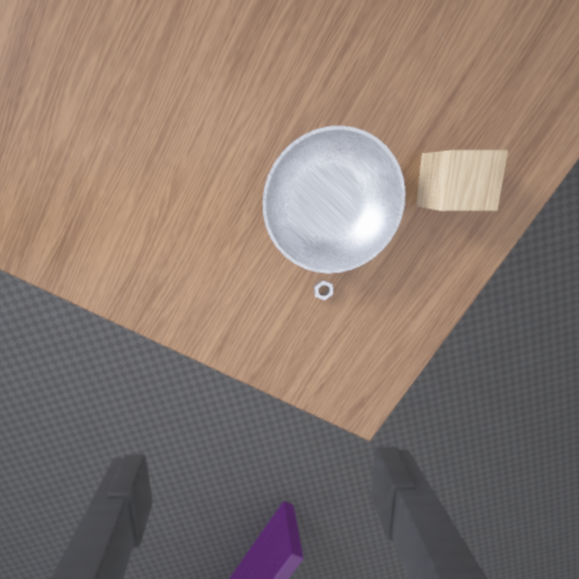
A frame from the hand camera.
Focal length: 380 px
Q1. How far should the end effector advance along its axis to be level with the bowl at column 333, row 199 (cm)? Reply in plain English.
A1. Something like 30.2 centimetres.

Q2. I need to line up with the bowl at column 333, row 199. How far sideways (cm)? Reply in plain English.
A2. Close to 8.2 centimetres right.

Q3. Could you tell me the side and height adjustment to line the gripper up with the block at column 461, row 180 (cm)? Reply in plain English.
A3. Move 18.8 centimetres right and 8.2 centimetres up to align with the block at column 461, row 180.

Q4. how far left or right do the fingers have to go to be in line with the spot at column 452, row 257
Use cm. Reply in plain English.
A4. That's 22.0 centimetres right.

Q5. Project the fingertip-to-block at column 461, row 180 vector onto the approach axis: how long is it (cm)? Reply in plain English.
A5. 25.9 centimetres more.

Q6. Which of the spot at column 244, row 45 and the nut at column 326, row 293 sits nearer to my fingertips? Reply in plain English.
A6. Pretty sure it's the nut at column 326, row 293.

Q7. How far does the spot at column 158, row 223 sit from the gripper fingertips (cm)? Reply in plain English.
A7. About 31.5 centimetres.

